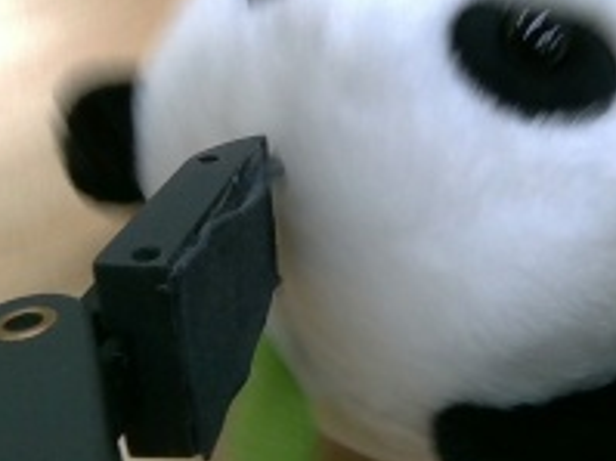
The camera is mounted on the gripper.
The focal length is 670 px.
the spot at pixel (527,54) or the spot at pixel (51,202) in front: The spot at pixel (527,54)
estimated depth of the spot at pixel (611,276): 96 mm
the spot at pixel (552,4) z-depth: 100 mm
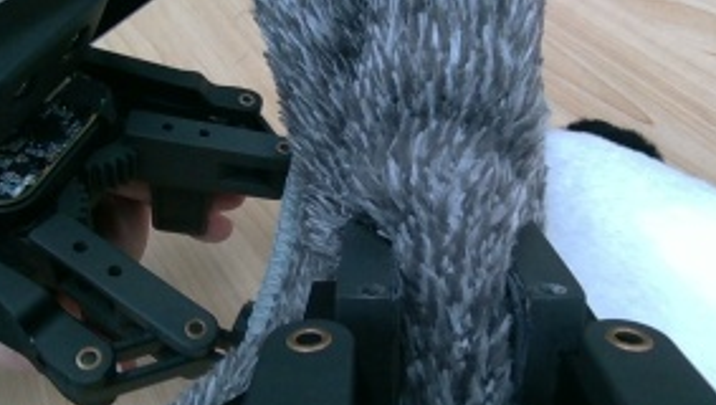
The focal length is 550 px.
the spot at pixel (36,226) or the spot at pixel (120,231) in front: The spot at pixel (36,226)
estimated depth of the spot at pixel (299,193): 137 mm
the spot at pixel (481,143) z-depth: 91 mm
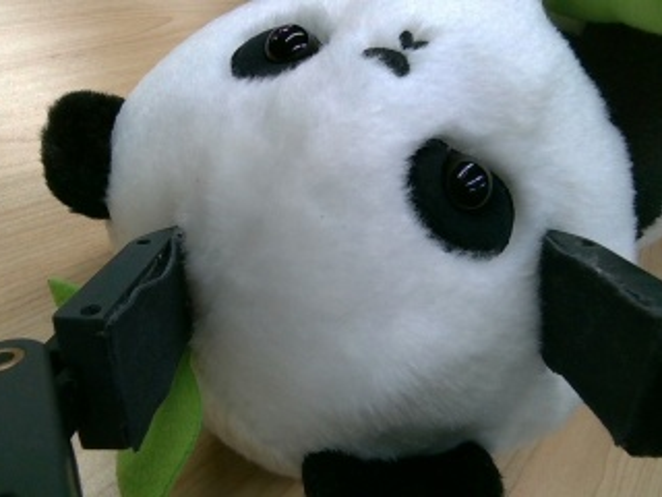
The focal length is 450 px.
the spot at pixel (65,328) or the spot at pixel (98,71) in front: The spot at pixel (65,328)
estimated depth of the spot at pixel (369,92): 85 mm
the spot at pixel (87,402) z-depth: 63 mm
